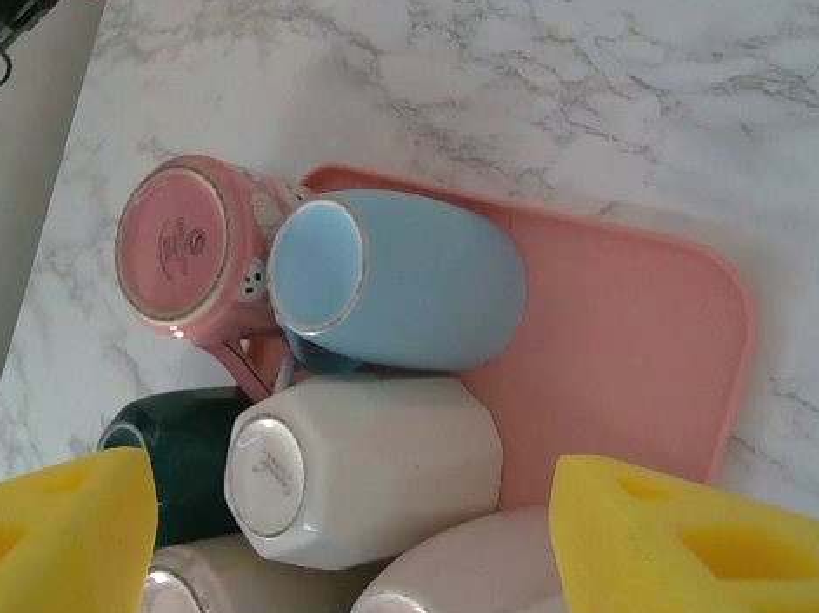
**Coming at the dark green mug at pixel (181, 428) from the side opposite the blue mug at pixel (402, 280): is that the right or left in the camera image?**
left

**If a robot used the blue mug at pixel (402, 280)'s position as its estimate of where the dark green mug at pixel (181, 428) is, which way would that estimate be off in the image, right or left?**
right

**Turn this photo upside down. Is the white mug at pixel (482, 575) then to the right or left of the gripper?**
left

